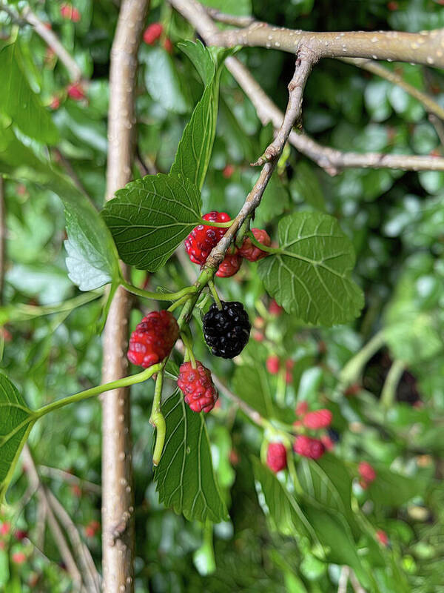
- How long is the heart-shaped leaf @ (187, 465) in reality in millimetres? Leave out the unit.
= 46
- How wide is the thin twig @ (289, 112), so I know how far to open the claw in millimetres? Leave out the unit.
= 5
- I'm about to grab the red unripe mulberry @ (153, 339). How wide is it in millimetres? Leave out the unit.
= 13
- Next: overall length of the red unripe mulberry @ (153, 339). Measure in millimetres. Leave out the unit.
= 20
